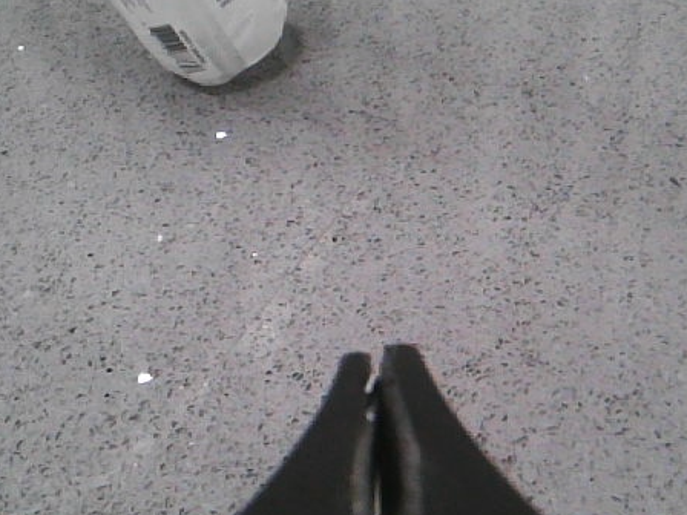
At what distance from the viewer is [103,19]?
43.8 centimetres

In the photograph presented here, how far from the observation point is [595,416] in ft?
0.856

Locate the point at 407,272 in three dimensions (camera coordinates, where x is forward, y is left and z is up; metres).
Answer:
(0.306, -0.026, -0.006)

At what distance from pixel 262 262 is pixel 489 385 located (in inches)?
4.14

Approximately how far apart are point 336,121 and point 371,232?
0.245 ft

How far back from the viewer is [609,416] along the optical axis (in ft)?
0.855

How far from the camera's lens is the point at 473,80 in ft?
1.254

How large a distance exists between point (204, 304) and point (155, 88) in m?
0.146

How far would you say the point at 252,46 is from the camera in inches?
14.47

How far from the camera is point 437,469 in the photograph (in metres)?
0.081

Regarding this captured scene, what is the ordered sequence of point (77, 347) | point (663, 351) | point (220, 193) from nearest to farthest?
point (663, 351) → point (77, 347) → point (220, 193)

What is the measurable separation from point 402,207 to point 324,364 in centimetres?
8.3

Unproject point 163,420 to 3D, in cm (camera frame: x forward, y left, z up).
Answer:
(27.3, 6.2, -5.6)

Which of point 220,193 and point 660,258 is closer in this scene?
point 660,258

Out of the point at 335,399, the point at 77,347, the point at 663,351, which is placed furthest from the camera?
the point at 77,347

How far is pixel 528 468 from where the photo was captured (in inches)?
9.90

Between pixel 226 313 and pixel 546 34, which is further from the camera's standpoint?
pixel 546 34

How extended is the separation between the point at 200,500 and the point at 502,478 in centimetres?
19.3

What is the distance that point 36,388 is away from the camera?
28.5cm

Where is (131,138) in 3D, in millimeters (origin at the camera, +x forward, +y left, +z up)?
(369, 103, 58)

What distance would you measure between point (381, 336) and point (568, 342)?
0.069 m

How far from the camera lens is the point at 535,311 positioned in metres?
0.290

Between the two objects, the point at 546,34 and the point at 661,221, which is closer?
the point at 661,221
